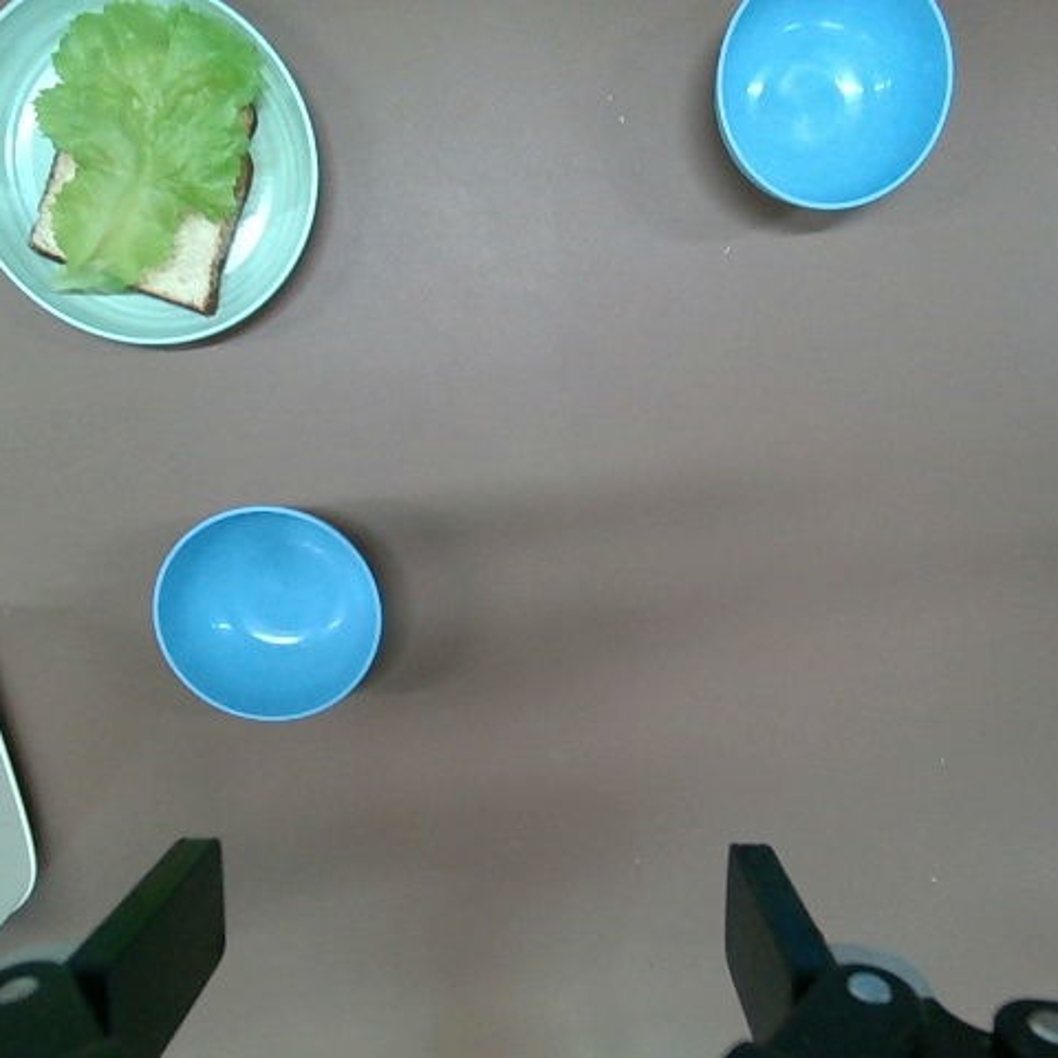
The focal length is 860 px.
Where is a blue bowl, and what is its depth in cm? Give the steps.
Position in the image: (832, 100)
Opposite edges: (717, 104), (948, 104)
Span in the image = 948 - 717 = 231 px
Actual span ≈ 13.0 cm
Depth = focal length × actual span / span in the image = 860 × 13.0 / 231 = 48.4 cm
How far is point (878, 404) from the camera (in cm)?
55.7
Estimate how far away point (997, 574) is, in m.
0.590
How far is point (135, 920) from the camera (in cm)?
12.1
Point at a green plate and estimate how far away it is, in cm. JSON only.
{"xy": [5, 153], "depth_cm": 48.1}
